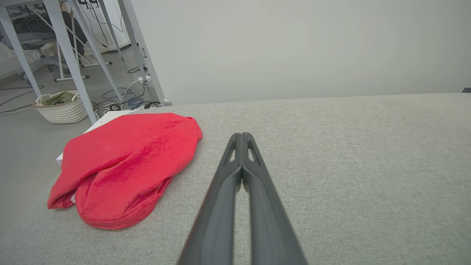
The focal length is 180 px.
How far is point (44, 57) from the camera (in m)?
2.039
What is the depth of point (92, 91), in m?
1.594
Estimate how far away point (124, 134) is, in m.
0.297
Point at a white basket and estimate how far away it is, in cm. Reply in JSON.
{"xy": [67, 112], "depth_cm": 111.4}
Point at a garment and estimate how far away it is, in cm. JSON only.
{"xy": [125, 159], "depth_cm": 26.1}
